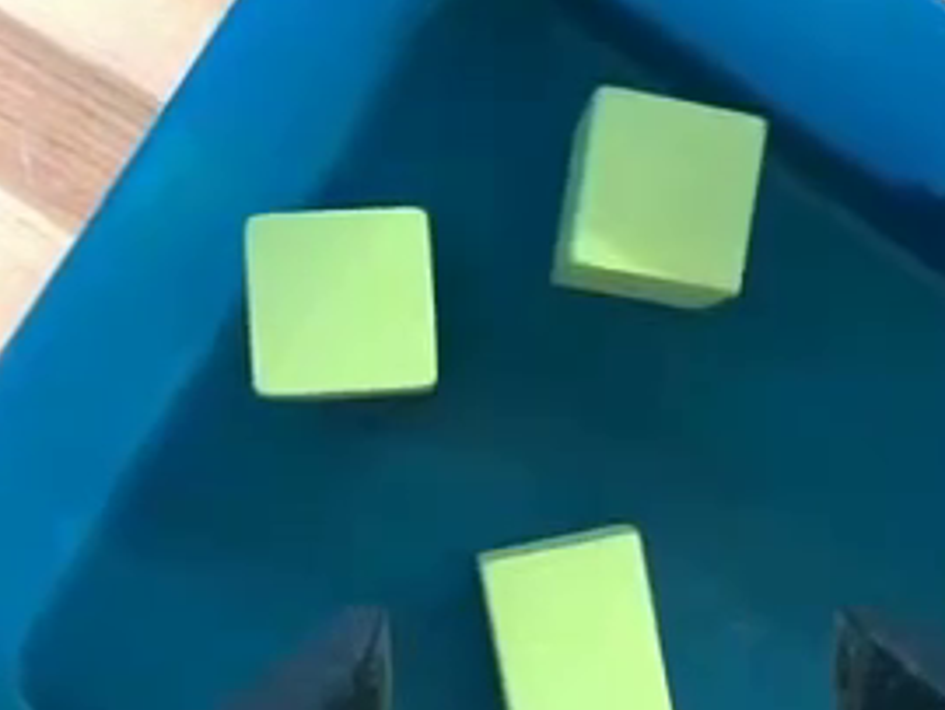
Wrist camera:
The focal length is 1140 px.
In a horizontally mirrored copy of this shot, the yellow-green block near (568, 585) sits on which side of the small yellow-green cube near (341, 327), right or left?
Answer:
Left
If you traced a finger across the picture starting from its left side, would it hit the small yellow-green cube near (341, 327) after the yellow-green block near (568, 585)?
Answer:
No
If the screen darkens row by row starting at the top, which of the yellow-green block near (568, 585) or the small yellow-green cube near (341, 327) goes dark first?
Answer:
The small yellow-green cube
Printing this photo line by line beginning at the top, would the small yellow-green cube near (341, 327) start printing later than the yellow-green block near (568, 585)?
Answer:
No
